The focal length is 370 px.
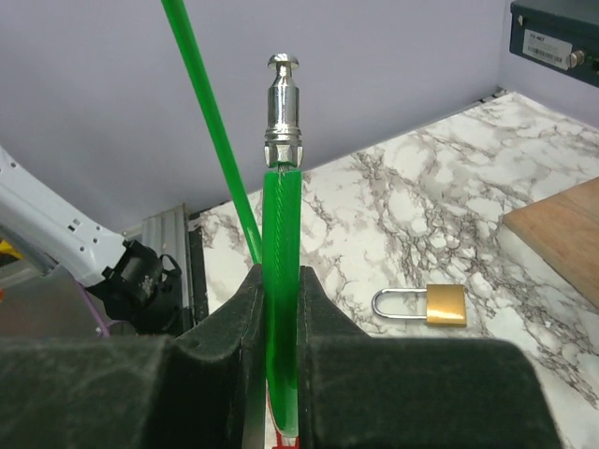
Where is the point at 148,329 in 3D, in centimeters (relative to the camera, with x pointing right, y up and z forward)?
(-22.4, -15.1, 53.4)

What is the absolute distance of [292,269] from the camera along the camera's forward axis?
111mm

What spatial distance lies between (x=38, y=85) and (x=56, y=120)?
0.059 meters

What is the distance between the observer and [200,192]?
782 mm

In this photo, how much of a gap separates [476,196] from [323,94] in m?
0.346

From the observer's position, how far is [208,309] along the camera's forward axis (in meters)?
0.568

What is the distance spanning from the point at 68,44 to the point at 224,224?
37.6 centimetres

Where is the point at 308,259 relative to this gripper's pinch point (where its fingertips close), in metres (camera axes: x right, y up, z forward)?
(0.016, -0.033, 0.436)

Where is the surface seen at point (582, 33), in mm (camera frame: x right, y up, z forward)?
(198, 136, 256)

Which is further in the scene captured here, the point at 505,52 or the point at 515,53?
the point at 505,52

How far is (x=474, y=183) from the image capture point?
0.606m

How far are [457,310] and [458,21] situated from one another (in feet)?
1.889

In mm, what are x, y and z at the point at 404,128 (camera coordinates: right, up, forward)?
(230, 219, 822)

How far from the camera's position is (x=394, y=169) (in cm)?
68.6

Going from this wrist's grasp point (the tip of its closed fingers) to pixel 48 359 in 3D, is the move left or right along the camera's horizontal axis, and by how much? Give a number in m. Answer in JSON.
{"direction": "left", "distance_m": 0.017}

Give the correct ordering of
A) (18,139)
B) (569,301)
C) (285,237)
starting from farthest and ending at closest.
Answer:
(18,139), (569,301), (285,237)

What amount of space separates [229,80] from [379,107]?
1.032ft

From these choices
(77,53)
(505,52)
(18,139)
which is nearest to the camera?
(77,53)

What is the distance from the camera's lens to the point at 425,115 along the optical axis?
2.672 feet

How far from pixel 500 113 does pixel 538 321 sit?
0.466 metres

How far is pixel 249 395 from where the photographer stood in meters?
0.081

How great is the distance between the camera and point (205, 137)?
709 millimetres

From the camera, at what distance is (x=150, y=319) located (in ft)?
1.713

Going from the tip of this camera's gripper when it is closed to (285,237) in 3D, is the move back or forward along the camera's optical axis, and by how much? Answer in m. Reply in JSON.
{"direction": "back", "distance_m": 0.041}

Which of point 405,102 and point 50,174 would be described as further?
point 405,102

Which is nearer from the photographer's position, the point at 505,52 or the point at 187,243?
the point at 187,243

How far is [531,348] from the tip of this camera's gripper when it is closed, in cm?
38.0
